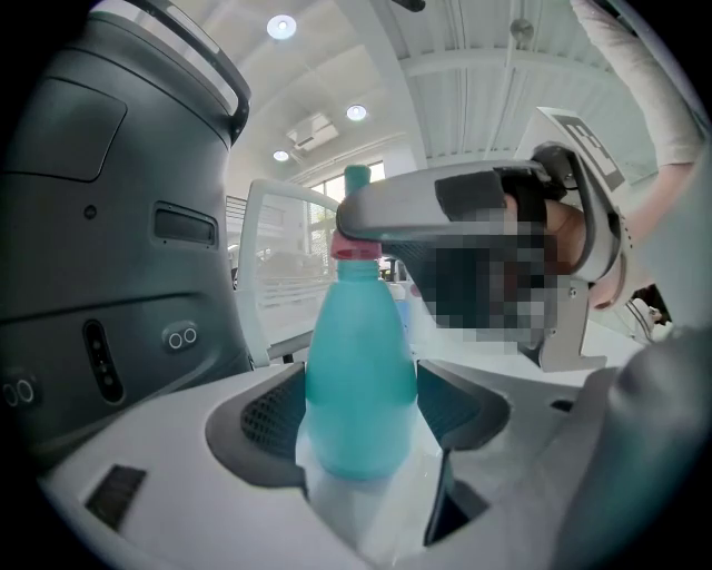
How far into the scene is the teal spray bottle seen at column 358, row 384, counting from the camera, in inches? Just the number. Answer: 3.5
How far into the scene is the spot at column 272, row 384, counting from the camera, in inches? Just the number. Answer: 2.8
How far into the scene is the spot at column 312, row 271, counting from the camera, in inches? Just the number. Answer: 24.7
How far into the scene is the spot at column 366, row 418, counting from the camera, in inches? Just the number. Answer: 3.4
